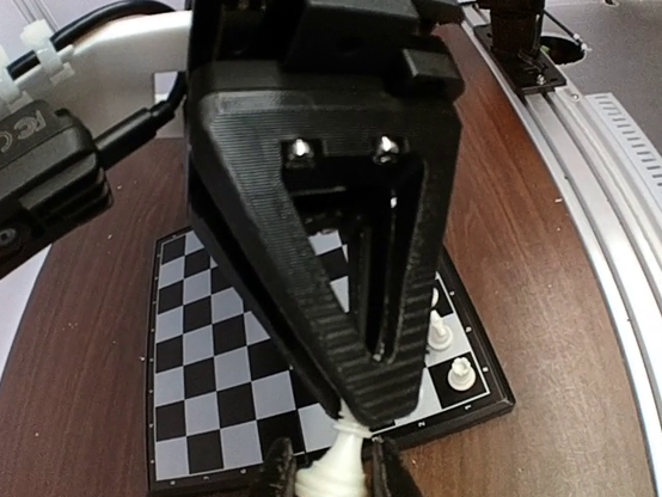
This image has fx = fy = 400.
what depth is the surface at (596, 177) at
12.5 inches
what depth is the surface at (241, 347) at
12.3 inches
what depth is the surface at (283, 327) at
4.3 inches
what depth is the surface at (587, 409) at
8.6 inches
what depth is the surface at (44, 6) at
21.7 inches
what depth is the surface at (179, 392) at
12.0 inches
